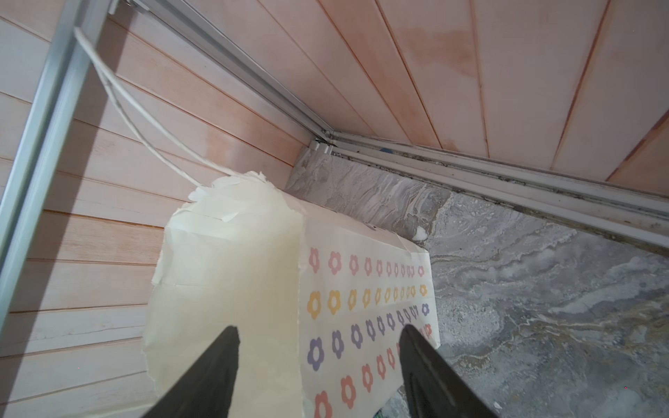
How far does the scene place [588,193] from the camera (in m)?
0.276

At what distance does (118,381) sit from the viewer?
0.436 metres

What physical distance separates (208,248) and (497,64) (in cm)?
31.5

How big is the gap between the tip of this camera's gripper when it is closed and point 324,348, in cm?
4.1

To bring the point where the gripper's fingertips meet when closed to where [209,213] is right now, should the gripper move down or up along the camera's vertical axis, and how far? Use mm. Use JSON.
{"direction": "up", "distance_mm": 43}

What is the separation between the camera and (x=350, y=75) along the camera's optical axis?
0.303 metres

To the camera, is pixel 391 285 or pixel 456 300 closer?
pixel 391 285

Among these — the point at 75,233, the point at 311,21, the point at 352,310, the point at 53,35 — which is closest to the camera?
the point at 352,310

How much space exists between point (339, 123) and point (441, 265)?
319 millimetres

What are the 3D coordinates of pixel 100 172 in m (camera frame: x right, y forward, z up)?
(-0.306, 0.327, 0.044)

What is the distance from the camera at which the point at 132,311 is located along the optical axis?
0.415 metres

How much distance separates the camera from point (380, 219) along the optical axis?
1.261ft

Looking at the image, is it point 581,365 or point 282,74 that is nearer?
point 581,365

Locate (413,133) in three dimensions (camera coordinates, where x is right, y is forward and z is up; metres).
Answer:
(0.156, 0.383, 0.111)

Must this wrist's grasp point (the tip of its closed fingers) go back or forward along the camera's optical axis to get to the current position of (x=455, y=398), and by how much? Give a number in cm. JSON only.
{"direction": "back", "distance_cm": 3.6}

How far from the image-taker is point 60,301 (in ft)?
1.126

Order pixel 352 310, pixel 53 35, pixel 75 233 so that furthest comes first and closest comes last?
pixel 75 233 → pixel 53 35 → pixel 352 310

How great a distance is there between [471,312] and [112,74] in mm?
524

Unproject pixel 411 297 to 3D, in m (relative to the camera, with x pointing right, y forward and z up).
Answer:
(0.100, 0.250, -0.094)

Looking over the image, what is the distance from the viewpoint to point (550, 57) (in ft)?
0.556

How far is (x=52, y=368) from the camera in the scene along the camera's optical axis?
36.1 cm

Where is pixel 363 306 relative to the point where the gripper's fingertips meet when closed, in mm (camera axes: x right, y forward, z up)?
(34, 77, -19)

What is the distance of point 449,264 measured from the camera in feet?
1.023

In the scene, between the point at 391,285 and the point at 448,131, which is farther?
the point at 448,131

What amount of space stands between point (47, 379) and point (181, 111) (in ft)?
1.459

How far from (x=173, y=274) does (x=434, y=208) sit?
13.24 inches

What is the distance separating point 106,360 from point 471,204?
0.641 m
